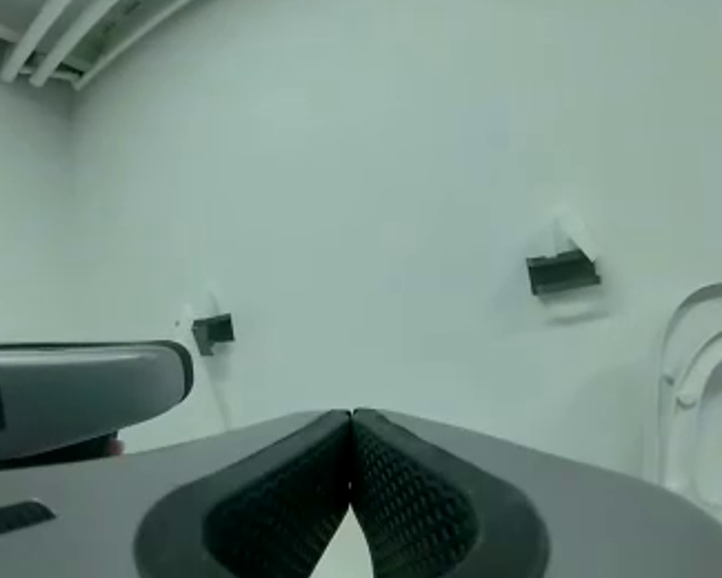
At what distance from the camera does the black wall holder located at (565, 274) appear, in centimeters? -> about 79.1 centimeters
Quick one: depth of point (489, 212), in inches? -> about 34.0 inches
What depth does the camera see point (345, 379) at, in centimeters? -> about 105.4 centimeters
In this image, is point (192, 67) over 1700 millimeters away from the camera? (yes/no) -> no
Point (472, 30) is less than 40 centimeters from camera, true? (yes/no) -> no
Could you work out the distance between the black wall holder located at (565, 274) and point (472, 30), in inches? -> about 30.2 inches
